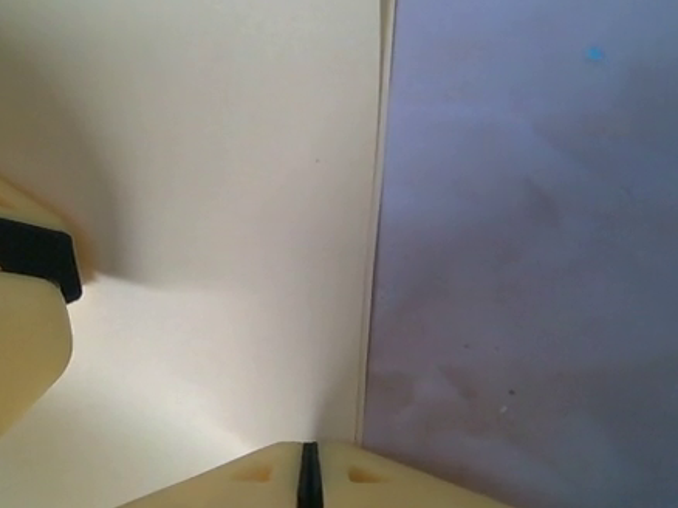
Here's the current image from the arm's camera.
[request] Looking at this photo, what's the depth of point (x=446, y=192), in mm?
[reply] approximately 75 mm
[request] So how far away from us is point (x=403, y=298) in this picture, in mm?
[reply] approximately 81 mm
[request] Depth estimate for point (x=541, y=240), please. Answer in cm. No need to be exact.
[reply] approximately 7 cm
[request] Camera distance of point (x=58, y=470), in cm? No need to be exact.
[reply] approximately 14 cm
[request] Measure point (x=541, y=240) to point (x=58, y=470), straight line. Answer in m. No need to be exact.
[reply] approximately 0.12 m
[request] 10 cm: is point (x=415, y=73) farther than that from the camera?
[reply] no
